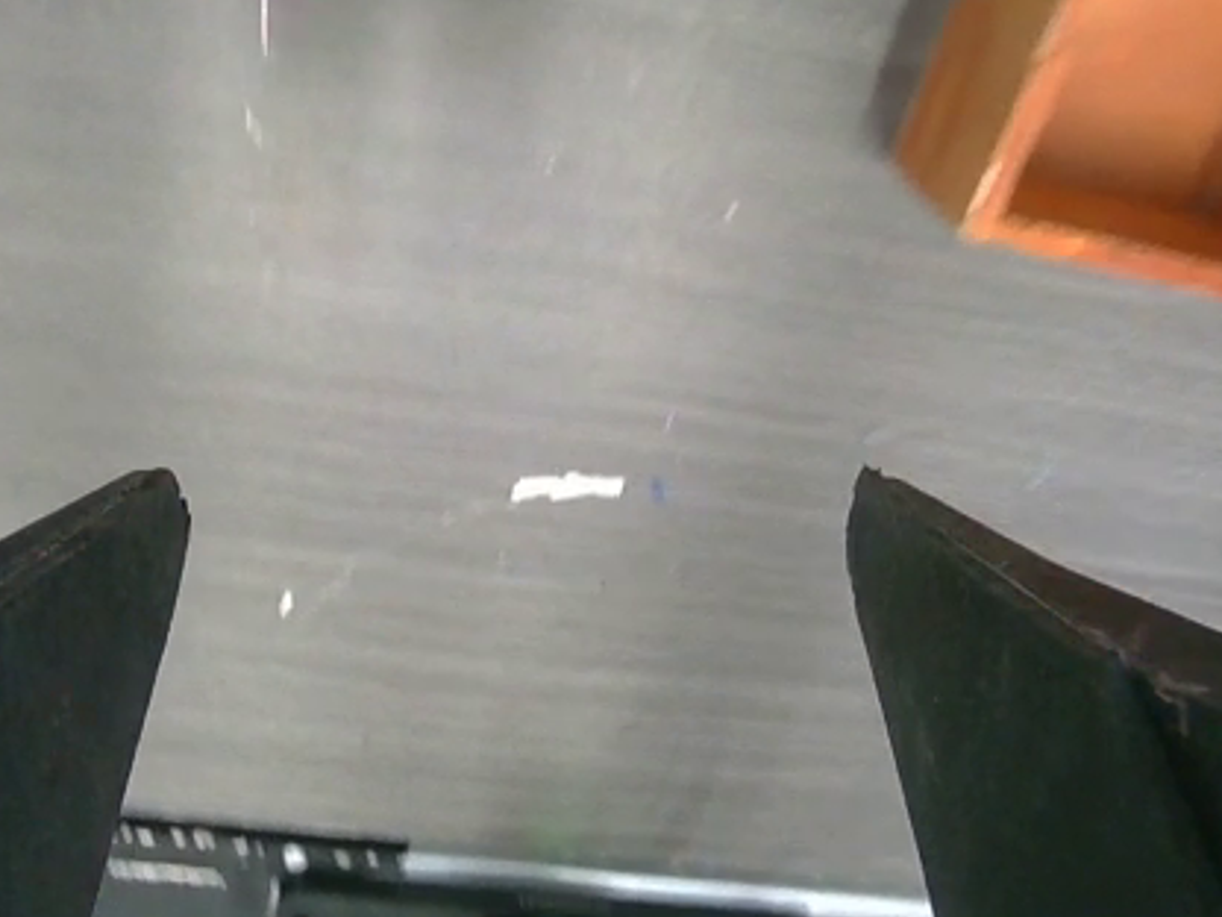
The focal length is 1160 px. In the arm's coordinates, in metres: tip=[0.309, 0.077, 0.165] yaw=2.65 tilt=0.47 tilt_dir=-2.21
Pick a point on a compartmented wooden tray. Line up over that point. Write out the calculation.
Compartmented wooden tray: pixel (1205, 77)
Going straight down, the gripper lands at: (476, 193)
Gap right in the image ≈ 0.179 m
Gap up in the image ≈ 0.028 m
Image right, in the arm's axes = (cos(yaw), sin(yaw)) = (cos(2.65), sin(2.65)) = (-0.882, 0.472)
Image up, in the arm's axes = (-sin(yaw), cos(yaw)) = (-0.472, -0.882)
Move = gap right × image right + gap up × image up = 0.179 × (-0.882, 0.472) + 0.028 × (-0.472, -0.882) = (-0.171, 0.060) m
Goal = tip + move = (0.309, 0.077) + (-0.171, 0.060) = (0.138, 0.137) m
Length of the move = √((-0.171)² + 0.060²) = 0.181 m
Lined up before moving (within 0.02 m)? 0.181 ≥ 0.02, so no
